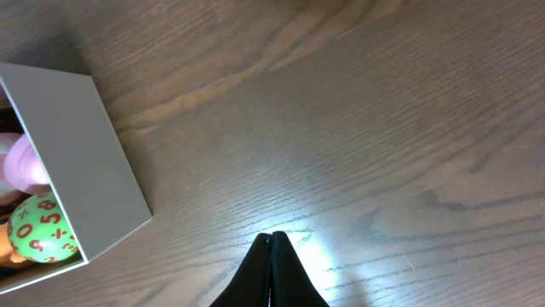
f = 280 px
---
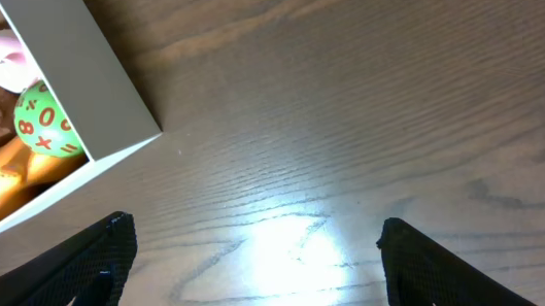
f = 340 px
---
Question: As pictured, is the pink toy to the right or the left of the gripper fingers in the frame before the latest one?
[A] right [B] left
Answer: B

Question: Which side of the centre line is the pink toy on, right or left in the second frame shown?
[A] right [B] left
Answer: B

